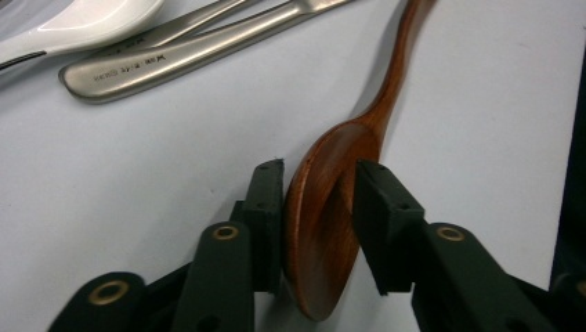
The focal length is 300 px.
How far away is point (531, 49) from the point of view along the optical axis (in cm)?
15.7

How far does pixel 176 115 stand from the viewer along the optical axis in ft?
0.411

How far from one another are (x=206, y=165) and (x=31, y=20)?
113mm

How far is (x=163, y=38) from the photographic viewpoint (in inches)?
5.34

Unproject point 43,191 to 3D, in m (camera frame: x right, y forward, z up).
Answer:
(-0.091, 0.109, -0.009)

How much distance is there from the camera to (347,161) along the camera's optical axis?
10.1 centimetres

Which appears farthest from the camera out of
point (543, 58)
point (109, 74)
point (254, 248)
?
point (543, 58)

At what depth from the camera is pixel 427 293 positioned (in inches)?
2.52

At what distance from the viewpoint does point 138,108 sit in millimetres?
125

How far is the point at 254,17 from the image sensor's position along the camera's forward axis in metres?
0.143

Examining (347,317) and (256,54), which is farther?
(256,54)

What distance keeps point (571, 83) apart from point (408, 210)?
148 mm

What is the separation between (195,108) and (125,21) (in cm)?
5.1

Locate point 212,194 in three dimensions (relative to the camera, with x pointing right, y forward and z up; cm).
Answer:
(-3.1, 11.3, -1.1)

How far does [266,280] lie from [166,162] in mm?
68

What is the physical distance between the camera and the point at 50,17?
0.140 meters

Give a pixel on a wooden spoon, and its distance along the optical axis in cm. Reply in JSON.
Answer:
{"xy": [325, 228], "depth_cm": 9.1}
